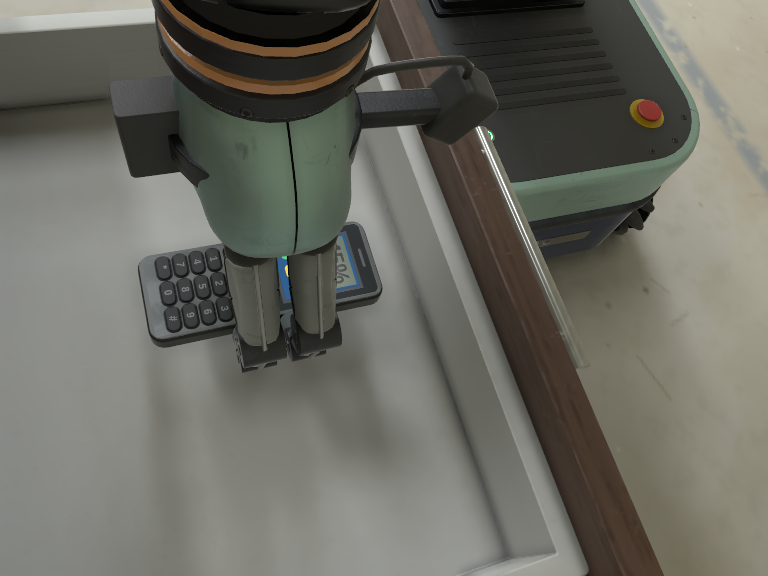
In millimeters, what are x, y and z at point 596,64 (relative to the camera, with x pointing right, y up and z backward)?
(287, 302, -859)

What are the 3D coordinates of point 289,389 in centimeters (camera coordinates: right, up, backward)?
(-5.2, -5.6, -34.9)

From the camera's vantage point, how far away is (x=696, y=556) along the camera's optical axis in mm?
854

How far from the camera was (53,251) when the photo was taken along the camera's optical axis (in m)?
0.358

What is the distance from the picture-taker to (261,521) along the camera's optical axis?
0.318 m

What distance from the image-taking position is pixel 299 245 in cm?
20.6

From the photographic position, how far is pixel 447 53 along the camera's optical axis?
32.19 inches

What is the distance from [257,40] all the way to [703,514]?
37.17 inches

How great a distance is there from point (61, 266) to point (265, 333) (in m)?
0.176

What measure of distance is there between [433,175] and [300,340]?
0.145 metres

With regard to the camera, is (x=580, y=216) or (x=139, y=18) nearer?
(x=139, y=18)

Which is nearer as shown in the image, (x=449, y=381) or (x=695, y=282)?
(x=449, y=381)

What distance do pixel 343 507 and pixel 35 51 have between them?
1.002 ft

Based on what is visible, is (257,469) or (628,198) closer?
(257,469)

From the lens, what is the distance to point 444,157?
1.121ft

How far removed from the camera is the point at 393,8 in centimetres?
37.1

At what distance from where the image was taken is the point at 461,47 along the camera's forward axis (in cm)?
82.7

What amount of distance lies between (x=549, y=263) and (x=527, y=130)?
0.941 ft

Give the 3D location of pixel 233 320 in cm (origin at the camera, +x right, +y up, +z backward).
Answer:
(-7.3, -1.6, -30.9)

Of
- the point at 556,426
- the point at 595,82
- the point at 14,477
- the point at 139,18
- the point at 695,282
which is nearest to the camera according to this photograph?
the point at 556,426

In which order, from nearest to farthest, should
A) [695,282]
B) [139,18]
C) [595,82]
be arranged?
[139,18] → [595,82] → [695,282]

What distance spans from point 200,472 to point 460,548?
13.9 centimetres

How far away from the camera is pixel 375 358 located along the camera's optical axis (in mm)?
366
